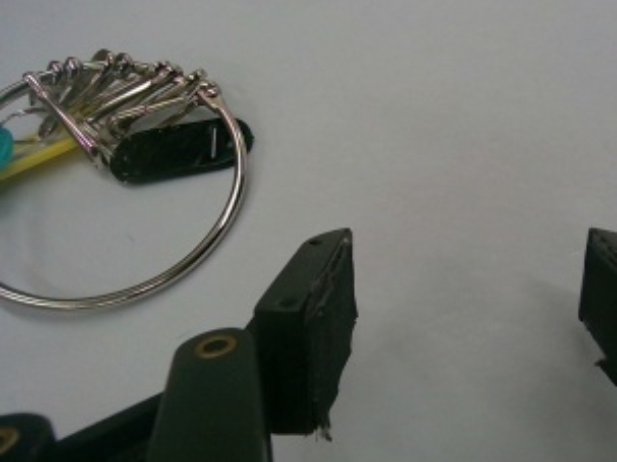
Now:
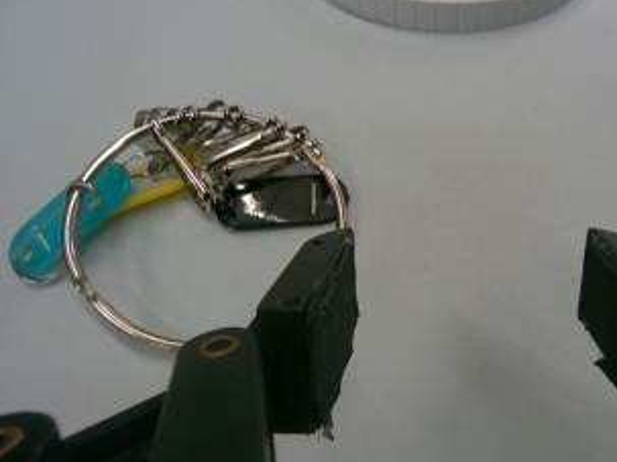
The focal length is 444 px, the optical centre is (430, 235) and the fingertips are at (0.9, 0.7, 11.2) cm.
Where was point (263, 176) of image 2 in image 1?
[160, 127]
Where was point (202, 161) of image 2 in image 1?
[86, 113]
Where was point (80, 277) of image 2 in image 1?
out of view
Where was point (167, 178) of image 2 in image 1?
[59, 139]
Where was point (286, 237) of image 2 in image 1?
[186, 186]
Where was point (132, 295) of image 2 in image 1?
[22, 261]
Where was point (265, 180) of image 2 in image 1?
[162, 130]
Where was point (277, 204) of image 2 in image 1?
[176, 154]
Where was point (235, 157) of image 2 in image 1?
[124, 107]
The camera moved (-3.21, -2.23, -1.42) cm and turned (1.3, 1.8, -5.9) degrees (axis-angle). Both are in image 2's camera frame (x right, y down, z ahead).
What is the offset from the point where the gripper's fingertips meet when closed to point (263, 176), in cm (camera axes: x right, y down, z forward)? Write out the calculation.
Same point in image 1: (160, 127)
Lens distortion: small
With the camera's turn undone = (160, 127) rotated by (-1.3, -1.8, 5.9) degrees = (155, 107)
Shift in x = 155 - 263 = -108 px
Pixels from centre = 155 - 430 = -275 px
Depth = (focal length * move right - pixels from centre * move ahead) / shift = (444 * (-3.21) - (-275) * (-1.42)) / (-108) = (-1425.24 - 390.5) / (-108) = -1815.74 / (-108) = 16.8 cm
Right of the camera = (x - centre x) * depth / focal length = (263 - 430) * 16.8 / 444 = -6.3 cm
Down from the camera = (y - centre y) * depth / focal length = (176 - 235) * 16.8 / 444 = -2.2 cm
From the fingertips = (right, down, depth) - fingertips = (-6.3, -2.2, 16.8) - (0.9, 0.7, 11.2) = (-7.2, -2.9, 5.6) cm
If I closed now, would that point be between the fingertips? no
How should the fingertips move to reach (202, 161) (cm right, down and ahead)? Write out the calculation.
Same point in image 1: (86, 113)
Lens distortion: small
With the camera's turn undone = (86, 113) rotated by (-1.3, -1.8, 5.9) degrees = (80, 85)
Shift in x = 80 - 202 = -122 px
Pixels from centre = 80 - 430 = -350 px
Depth = (focal length * move right - pixels from centre * move ahead) / shift = (444 * (-3.21) - (-350) * (-1.42)) / (-122) = (-1425.24 - 497) / (-122) = -1922.24 / (-122) = 15.8 cm
Right of the camera = (x - centre x) * depth / focal length = (202 - 430) * 15.8 / 444 = -8.1 cm
Down from the camera = (y - centre y) * depth / focal length = (161 - 235) * 15.8 / 444 = -2.6 cm
From the fingertips = (right, down, depth) - fingertips = (-8.1, -2.6, 15.8) - (0.9, 0.7, 11.2) = (-9.0, -3.3, 4.6) cm
If I closed now, would that point be between the fingertips? no
